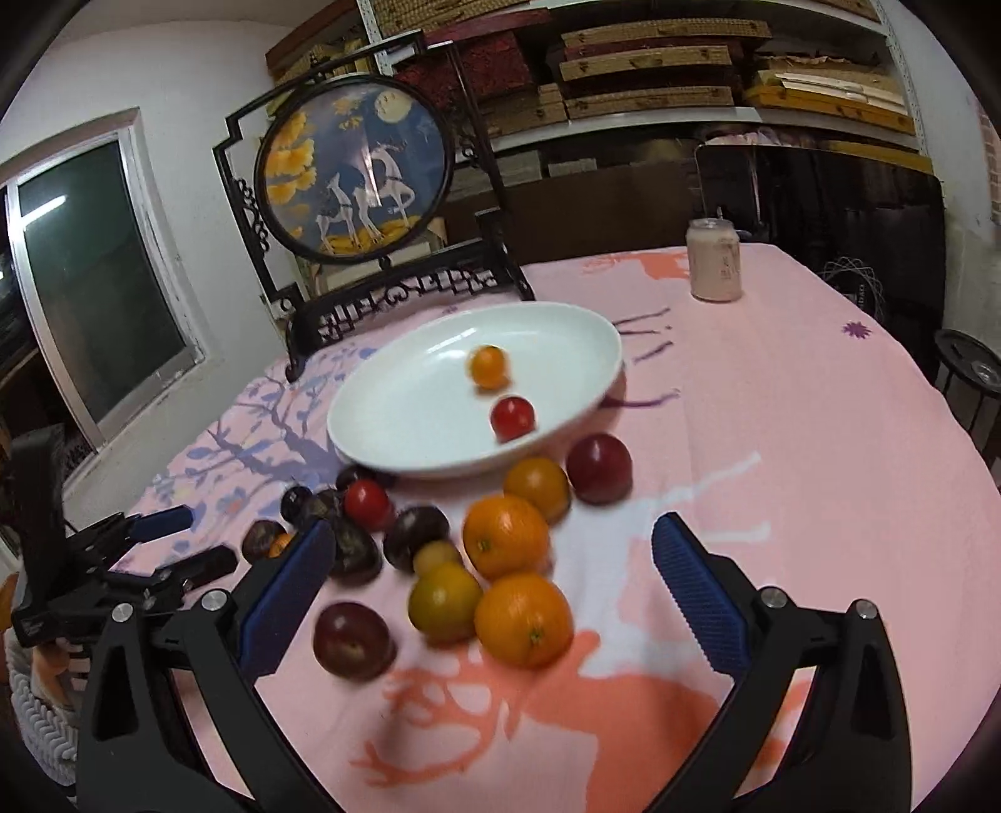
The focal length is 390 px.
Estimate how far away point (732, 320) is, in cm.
32.6
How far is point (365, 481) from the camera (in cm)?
23.8
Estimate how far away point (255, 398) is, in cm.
51.4
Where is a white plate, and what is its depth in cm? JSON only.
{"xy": [411, 413], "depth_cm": 33.2}
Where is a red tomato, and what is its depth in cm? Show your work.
Location: (512, 416)
Endpoints: (491, 426), (532, 408)
Size in the image = sqrt((532 - 491)^2 + (426 - 408)^2) = 45 px
Real size: about 2.9 cm
Distance from the camera = focal length * real size / size in the image = 390 * 2.9 / 45 = 25.1 cm
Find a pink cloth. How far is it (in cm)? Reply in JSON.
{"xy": [773, 416], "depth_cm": 20.9}
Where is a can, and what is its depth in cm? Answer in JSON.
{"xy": [714, 244], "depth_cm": 33.6}
